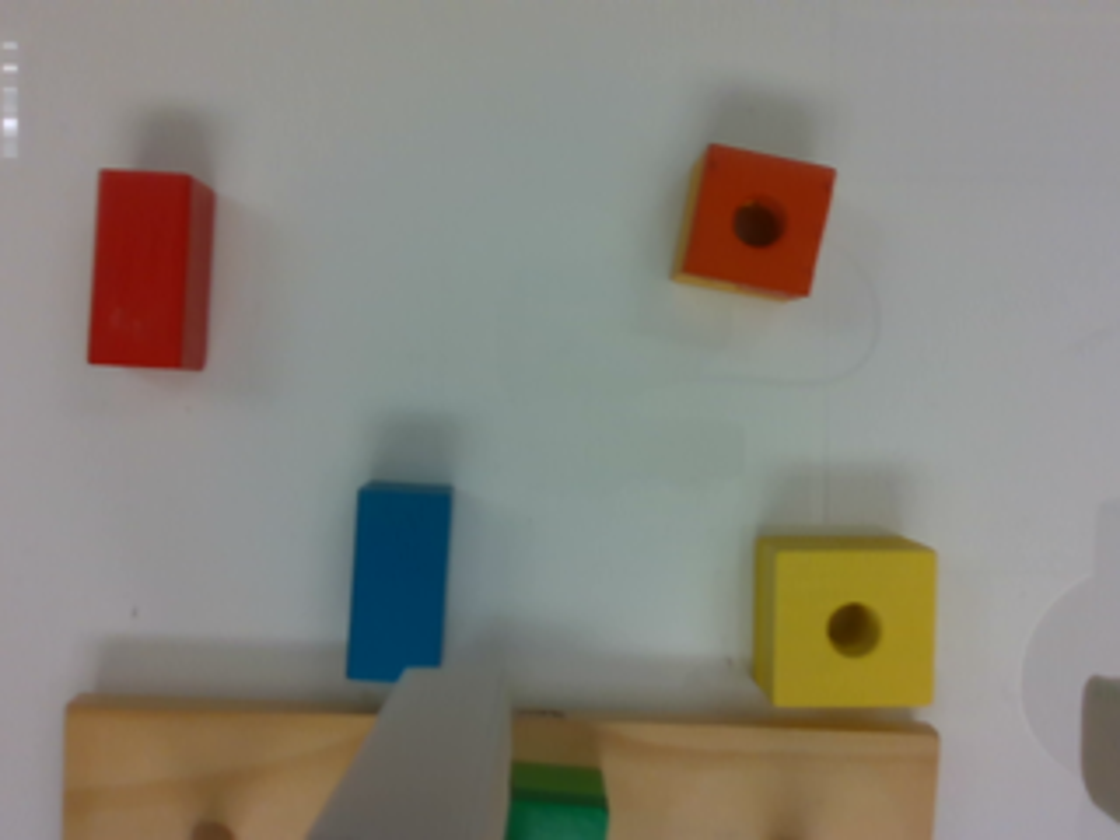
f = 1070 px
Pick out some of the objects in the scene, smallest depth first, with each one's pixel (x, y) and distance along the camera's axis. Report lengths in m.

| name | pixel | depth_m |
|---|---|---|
| red rectangular block | [155, 229] | 0.328 |
| green block | [568, 785] | 0.330 |
| blue rectangular block | [400, 554] | 0.333 |
| wooden board | [134, 768] | 0.344 |
| orange cube | [754, 222] | 0.344 |
| yellow cube | [838, 621] | 0.358 |

